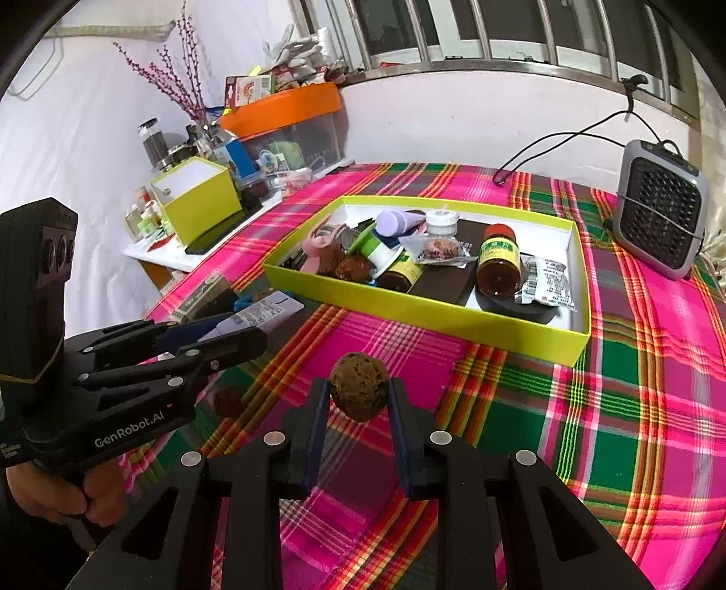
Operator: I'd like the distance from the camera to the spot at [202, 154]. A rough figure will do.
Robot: Maybe 73 centimetres.
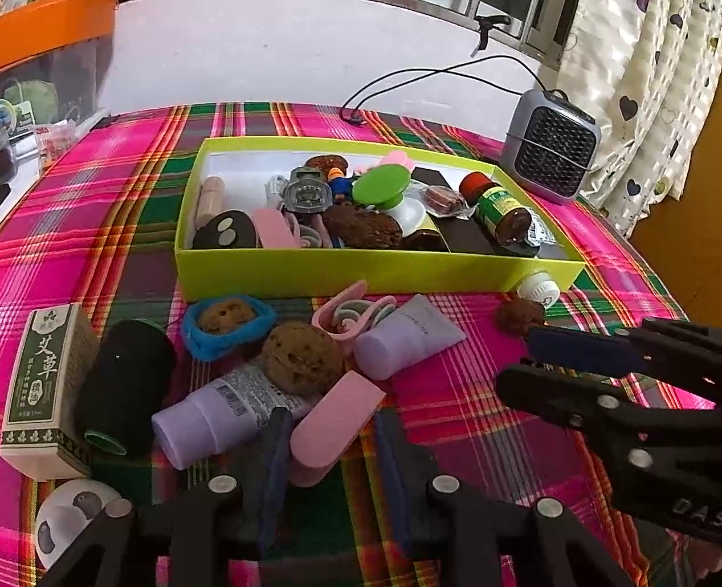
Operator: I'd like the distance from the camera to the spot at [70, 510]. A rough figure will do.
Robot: Maybe 7 centimetres.
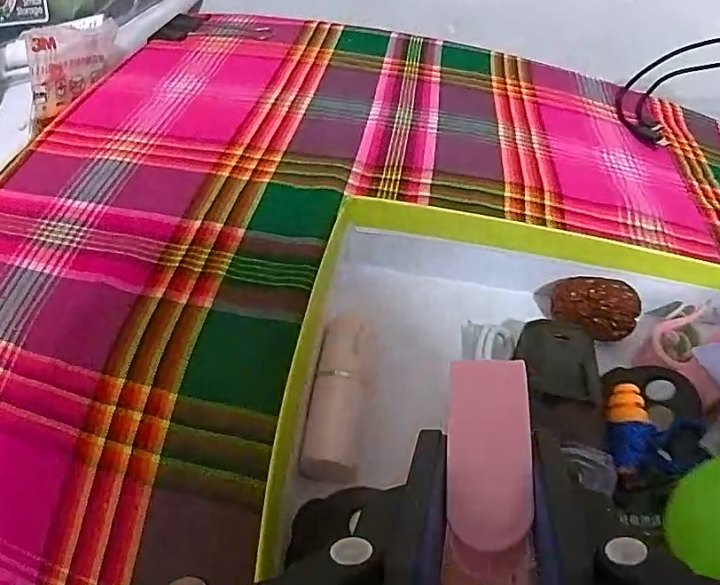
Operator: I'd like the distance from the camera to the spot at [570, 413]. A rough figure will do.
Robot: Maybe 14 centimetres.
